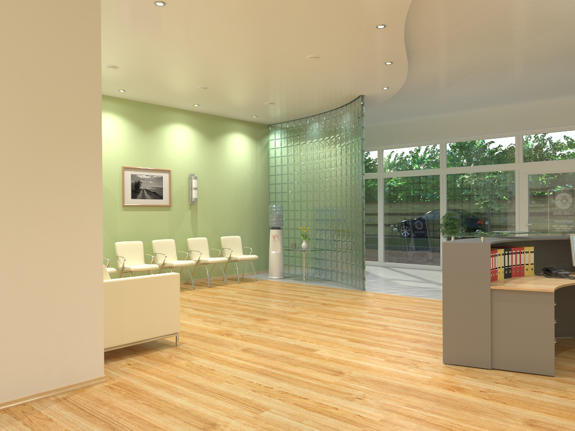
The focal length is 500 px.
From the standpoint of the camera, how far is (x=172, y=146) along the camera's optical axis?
30.8 feet

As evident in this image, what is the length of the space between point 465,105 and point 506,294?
6.80 metres

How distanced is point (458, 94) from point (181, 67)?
16.9ft

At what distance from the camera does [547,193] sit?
9886 millimetres

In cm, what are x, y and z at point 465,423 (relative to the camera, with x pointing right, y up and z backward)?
(113, -132, -316)

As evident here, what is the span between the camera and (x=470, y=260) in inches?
168

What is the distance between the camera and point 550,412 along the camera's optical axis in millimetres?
3321

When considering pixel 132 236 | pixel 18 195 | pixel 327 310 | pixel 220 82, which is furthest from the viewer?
pixel 132 236

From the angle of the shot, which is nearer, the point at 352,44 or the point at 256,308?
the point at 352,44

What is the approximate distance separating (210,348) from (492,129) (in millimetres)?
8115

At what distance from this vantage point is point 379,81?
764 cm

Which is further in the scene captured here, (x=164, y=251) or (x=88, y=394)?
(x=164, y=251)

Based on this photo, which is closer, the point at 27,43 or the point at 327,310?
the point at 27,43

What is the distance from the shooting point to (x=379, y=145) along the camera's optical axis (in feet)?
40.3

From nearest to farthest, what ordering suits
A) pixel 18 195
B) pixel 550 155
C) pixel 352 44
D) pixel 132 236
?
pixel 18 195 → pixel 352 44 → pixel 132 236 → pixel 550 155

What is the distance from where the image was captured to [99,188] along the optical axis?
3971 mm

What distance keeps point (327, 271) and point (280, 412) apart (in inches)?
261

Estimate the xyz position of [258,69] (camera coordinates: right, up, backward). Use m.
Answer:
(-0.41, 2.04, -6.93)

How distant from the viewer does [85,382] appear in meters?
3.87

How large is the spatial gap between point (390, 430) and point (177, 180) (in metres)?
7.23

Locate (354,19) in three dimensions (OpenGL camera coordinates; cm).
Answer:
(70, 204, -517)

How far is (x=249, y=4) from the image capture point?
4.78 meters

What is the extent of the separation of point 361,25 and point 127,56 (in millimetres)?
3009
